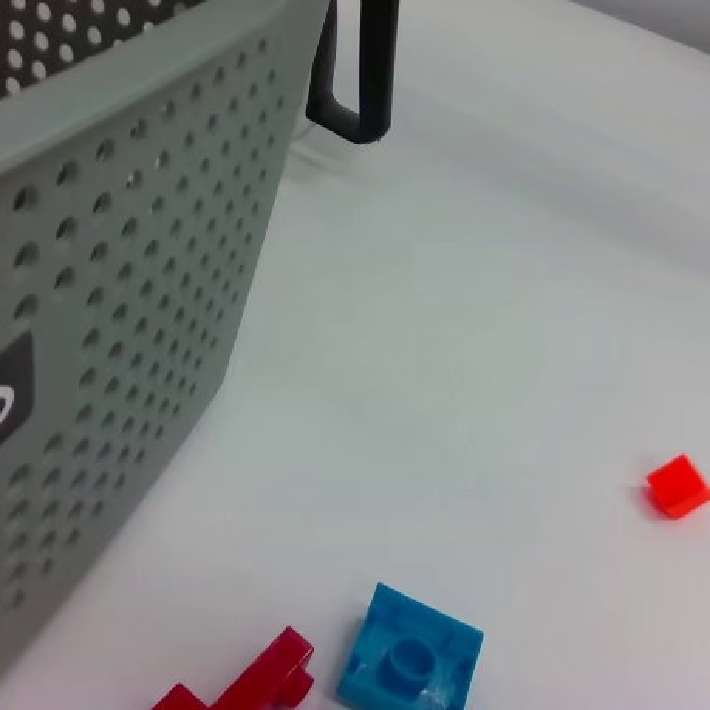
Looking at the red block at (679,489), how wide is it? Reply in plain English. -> Looks like 0.7 in.
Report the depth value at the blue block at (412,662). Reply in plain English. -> That's 9.8 in.
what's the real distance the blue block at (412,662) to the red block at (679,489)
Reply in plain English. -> Roughly 5.0 in in a straight line.
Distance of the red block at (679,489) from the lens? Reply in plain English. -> Looks like 12.7 in.
